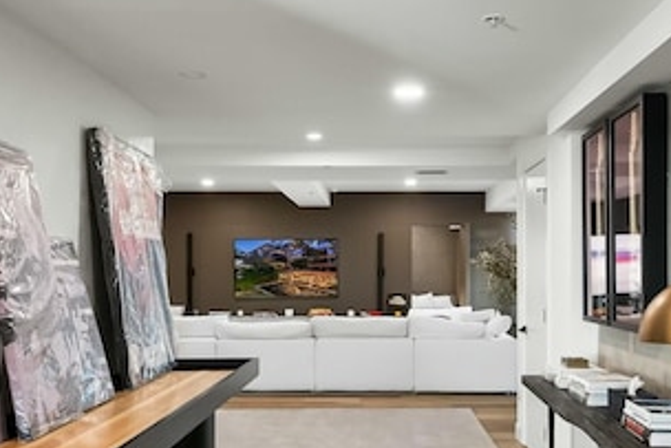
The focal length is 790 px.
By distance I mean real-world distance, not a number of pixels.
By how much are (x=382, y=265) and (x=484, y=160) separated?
4767 millimetres

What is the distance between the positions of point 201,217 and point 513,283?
4656mm

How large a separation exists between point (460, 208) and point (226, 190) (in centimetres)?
340

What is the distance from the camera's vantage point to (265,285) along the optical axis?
11.6 metres

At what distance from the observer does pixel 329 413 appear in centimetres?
702

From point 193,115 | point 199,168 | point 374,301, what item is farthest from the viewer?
point 374,301

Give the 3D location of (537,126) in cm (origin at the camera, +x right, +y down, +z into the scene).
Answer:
(137, -65, 537)

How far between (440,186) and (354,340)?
296cm

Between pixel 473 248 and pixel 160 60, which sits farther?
pixel 473 248

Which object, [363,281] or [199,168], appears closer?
[199,168]

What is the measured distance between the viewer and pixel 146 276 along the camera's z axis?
388cm

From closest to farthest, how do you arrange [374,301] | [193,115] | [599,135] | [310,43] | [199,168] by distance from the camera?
[310,43], [599,135], [193,115], [199,168], [374,301]

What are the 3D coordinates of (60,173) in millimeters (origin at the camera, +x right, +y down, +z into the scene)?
(-1160, -210, 3438)

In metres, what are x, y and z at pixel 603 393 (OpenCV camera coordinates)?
(1.18, 0.75, 3.40)

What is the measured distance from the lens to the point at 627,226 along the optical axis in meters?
3.66

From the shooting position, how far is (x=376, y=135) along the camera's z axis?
5.93m

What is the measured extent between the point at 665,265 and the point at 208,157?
4395 millimetres

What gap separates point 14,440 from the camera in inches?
97.1

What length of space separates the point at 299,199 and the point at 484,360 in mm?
3823

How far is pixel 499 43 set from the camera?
11.1ft

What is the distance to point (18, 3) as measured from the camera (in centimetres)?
294

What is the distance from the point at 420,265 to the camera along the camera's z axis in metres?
11.5

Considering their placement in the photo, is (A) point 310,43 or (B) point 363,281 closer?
(A) point 310,43
